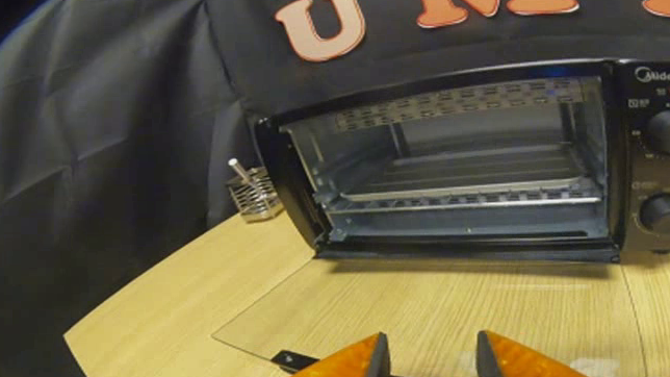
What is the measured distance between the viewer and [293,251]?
1.451ft

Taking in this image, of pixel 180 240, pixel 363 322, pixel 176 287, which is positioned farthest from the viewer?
pixel 180 240

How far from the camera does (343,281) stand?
0.326 metres

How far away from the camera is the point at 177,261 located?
563 millimetres

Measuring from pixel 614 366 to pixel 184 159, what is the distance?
41.81 inches

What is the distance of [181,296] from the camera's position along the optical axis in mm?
422

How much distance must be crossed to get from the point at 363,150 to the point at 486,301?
26.5cm

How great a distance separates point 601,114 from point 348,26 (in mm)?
777

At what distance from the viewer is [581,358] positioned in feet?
0.457

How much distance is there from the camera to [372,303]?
10.90 inches

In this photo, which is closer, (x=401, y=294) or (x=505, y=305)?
(x=505, y=305)

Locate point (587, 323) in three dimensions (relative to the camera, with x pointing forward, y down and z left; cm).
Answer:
(16.3, 10.3, -16.3)

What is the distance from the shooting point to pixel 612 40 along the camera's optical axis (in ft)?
1.522

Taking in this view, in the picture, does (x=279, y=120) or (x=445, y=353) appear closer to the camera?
(x=445, y=353)

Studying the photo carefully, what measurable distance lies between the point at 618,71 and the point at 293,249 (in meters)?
0.419

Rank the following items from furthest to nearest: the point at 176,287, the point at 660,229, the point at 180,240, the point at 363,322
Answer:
the point at 180,240 > the point at 176,287 > the point at 363,322 > the point at 660,229

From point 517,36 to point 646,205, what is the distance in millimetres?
606

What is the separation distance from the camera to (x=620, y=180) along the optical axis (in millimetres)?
170

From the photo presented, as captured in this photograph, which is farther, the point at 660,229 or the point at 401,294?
the point at 401,294

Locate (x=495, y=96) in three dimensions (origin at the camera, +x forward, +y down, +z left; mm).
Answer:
(210, -77, -106)

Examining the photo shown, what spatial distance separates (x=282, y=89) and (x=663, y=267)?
101.5cm

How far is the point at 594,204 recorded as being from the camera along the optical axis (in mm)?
208

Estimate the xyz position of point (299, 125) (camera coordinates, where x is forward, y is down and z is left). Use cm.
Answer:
(31.3, -6.7, 3.5)
